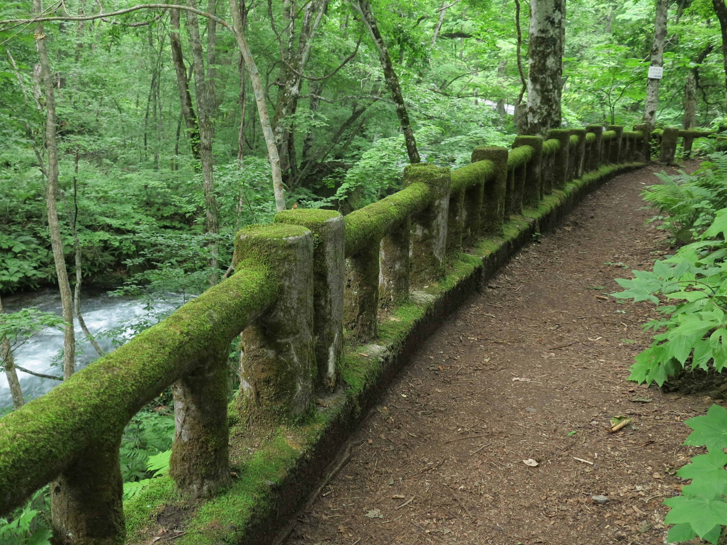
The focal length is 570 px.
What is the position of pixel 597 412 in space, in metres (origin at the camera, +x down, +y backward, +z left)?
(0.90, -3.77, -1.50)

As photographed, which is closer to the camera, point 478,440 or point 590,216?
point 478,440

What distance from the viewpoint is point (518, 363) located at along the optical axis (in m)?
4.67

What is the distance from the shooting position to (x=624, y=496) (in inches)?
115

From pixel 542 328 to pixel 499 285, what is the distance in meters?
1.15

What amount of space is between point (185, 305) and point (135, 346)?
0.43m

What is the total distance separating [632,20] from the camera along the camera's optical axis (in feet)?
69.3

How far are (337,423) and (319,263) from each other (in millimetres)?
934

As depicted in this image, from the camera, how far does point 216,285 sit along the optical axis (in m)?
2.41

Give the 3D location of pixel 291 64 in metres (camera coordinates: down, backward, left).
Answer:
(-4.25, -11.70, 1.50)

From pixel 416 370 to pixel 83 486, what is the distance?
3102 millimetres

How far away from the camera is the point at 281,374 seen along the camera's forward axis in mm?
2934

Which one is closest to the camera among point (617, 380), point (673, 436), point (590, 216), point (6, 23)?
point (673, 436)

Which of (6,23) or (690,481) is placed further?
(6,23)

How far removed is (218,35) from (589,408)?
14.5 m

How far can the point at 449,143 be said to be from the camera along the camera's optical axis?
40.9 ft

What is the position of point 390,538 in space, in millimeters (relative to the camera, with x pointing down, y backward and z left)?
(1312, -2801, -127)

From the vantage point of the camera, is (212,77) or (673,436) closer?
(673,436)

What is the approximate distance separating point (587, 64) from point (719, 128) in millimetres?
4800

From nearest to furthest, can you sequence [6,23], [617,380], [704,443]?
[704,443] → [617,380] → [6,23]

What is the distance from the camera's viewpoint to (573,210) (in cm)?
1038

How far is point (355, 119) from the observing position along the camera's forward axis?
51.6 feet

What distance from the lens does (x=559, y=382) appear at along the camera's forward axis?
169 inches
